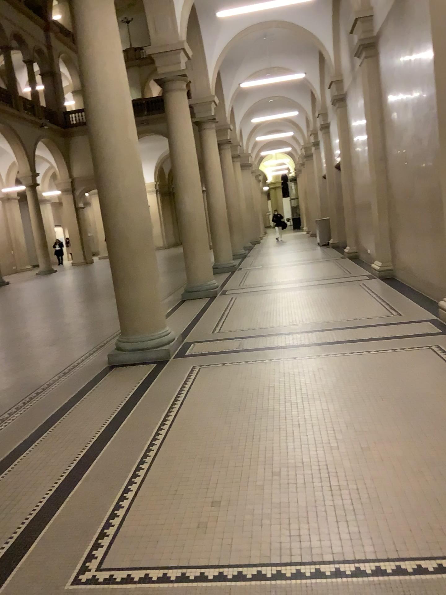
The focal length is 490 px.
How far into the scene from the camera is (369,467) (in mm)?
2709

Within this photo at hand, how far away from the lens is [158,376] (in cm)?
475

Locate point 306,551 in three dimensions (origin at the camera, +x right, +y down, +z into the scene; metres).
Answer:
(0.36, 1.11, 2.12)

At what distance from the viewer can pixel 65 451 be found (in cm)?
339

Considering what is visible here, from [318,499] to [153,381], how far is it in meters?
2.44

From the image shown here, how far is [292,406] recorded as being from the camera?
3680 millimetres

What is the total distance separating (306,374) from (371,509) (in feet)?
6.65

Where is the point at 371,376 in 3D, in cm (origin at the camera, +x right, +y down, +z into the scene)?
(124, 71, 410)

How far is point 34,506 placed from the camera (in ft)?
8.93

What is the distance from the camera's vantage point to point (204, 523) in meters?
2.39

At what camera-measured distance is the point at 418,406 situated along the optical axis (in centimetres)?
341

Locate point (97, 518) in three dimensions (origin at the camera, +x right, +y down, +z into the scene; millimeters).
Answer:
(-640, 1169, 2545)

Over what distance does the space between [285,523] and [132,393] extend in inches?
92.1

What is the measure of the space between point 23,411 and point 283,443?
2410 millimetres

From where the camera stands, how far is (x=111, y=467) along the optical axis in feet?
10.1

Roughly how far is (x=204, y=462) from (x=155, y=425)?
2.42ft

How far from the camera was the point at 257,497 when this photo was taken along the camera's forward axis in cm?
256
